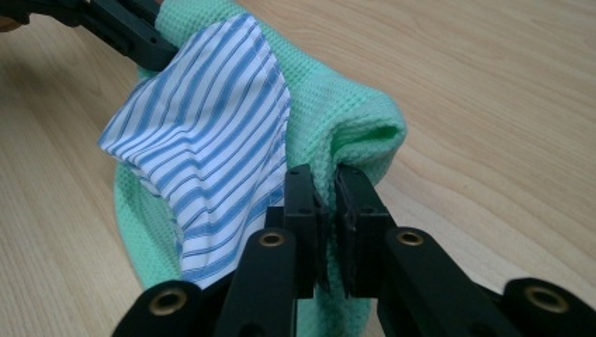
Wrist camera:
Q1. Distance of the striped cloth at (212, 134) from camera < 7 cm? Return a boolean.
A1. False

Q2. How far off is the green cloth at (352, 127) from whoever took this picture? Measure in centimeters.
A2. 9.7 cm

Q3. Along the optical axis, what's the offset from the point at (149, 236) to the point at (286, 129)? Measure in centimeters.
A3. -3.9 cm

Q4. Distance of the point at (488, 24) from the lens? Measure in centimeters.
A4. 24.7 cm

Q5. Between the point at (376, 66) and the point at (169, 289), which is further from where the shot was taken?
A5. The point at (376, 66)

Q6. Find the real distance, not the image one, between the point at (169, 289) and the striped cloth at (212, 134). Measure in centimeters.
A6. 8.8 cm

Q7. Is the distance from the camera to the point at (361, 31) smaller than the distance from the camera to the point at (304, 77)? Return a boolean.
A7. False

